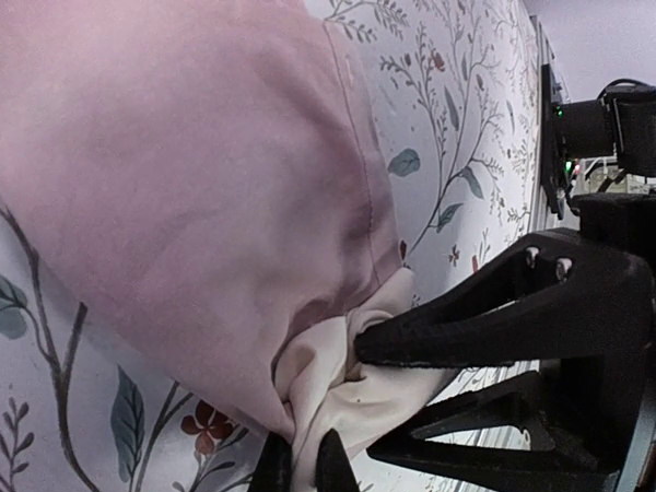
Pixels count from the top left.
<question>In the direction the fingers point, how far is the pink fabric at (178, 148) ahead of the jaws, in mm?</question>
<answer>15 millimeters</answer>
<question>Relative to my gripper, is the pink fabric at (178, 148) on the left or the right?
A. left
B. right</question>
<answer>A.</answer>
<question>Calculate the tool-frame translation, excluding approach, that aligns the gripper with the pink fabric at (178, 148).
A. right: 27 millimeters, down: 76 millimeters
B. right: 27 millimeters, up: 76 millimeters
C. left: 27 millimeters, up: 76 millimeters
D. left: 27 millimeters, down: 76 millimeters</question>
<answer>C.</answer>
